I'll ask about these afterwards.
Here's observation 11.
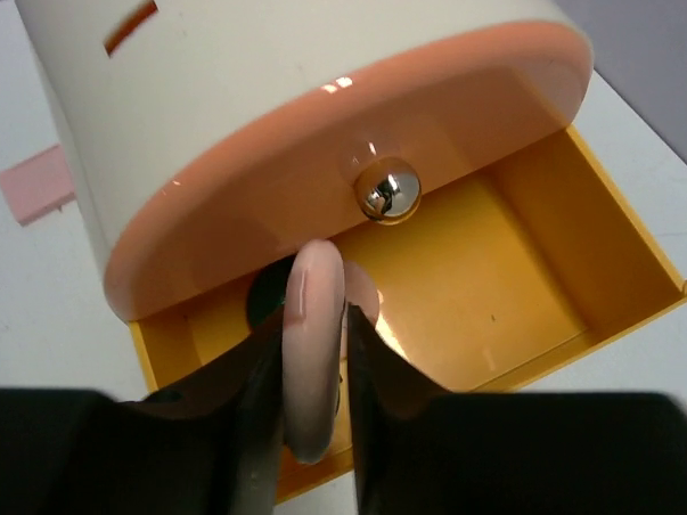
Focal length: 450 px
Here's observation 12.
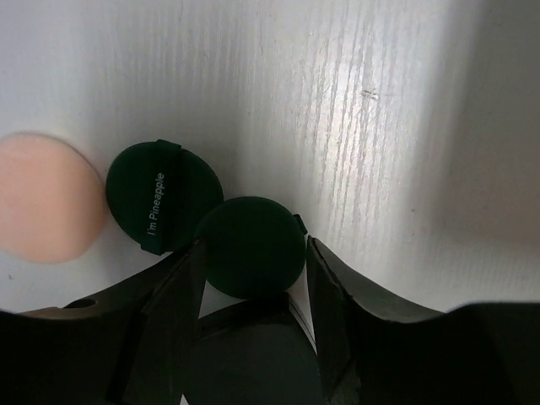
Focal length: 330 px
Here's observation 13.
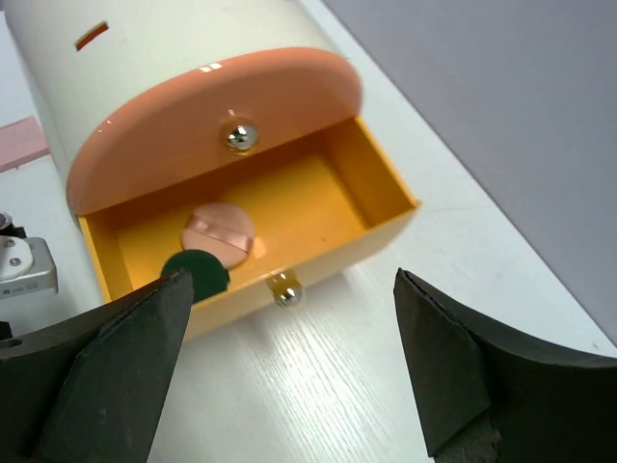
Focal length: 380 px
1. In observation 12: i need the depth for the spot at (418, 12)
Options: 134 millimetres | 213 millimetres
134 millimetres
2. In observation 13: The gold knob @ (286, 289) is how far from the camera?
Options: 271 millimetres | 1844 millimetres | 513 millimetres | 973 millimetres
271 millimetres
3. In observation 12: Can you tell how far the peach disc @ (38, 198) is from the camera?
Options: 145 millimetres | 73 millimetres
145 millimetres
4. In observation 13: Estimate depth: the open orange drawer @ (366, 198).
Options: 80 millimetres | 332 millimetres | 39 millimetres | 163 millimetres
332 millimetres
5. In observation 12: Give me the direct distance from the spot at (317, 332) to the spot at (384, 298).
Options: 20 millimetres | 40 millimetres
40 millimetres
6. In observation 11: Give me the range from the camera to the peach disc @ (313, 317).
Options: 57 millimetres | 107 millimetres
107 millimetres
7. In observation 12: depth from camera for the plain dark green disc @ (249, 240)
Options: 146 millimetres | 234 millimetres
146 millimetres
